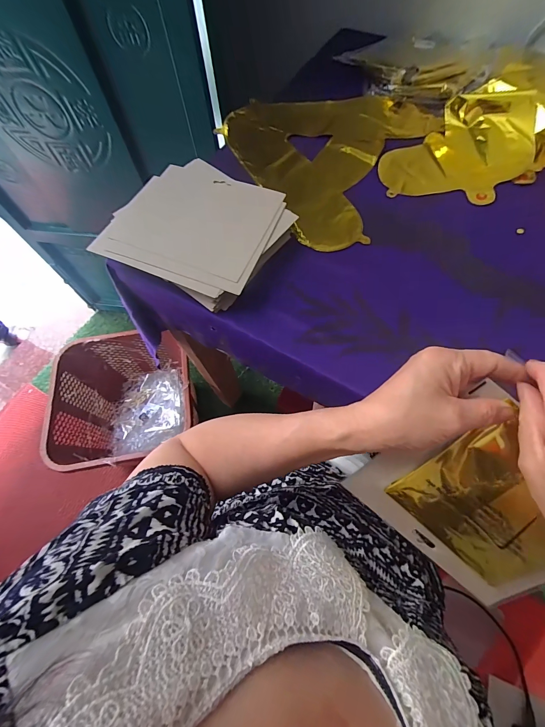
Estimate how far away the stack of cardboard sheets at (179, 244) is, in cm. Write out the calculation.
Edges: (87, 249), (297, 217)
Physical span: about 30.0 cm
Apparent span = sqrt((297 - 87)^2 + (249 - 217)^2) = 212 px
Focal length: about 310 px
Distance from the camera = focal length * physical span / apparent span = 310 * 30.0 / 212 = 43.9 cm
